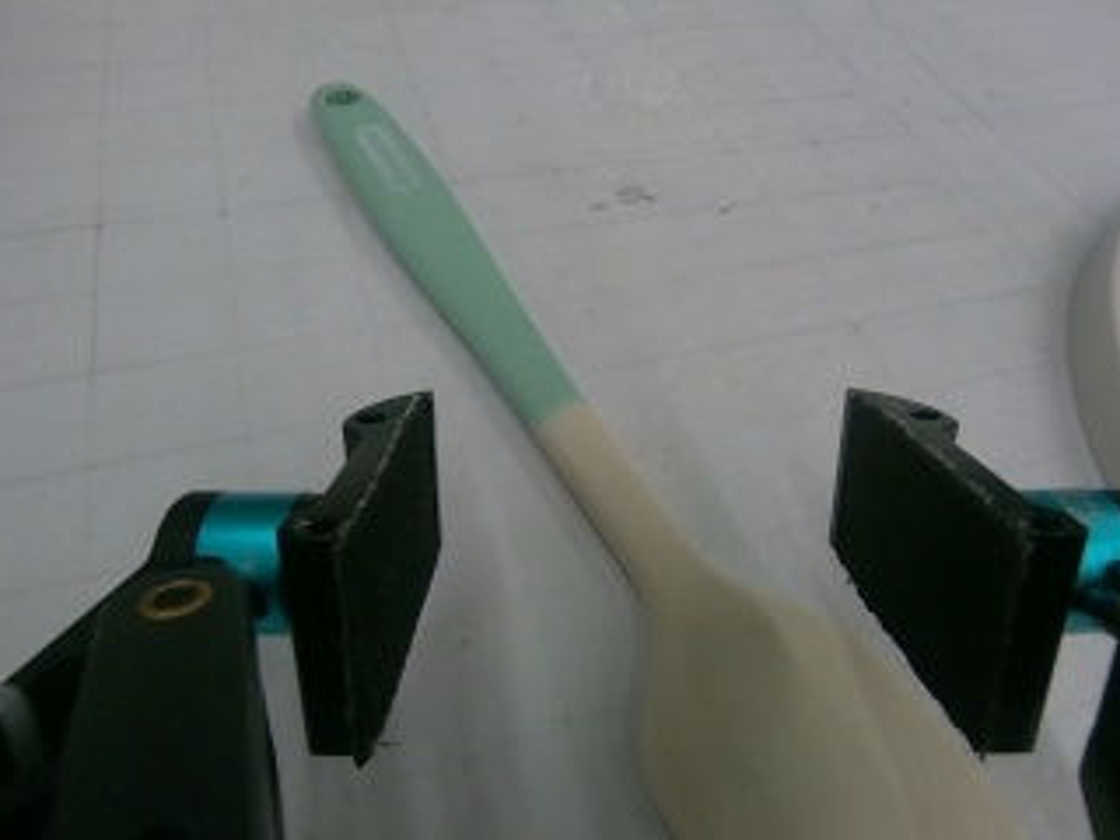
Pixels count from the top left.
Is the width of the green handle at (407, 201) above 2.9cm?
=> No.
Identify whichever of the green handle at (407, 201) and the utensil itself at (799, 747) lies farther from the camera. Answer in a sentence.
=> The green handle is deeper.
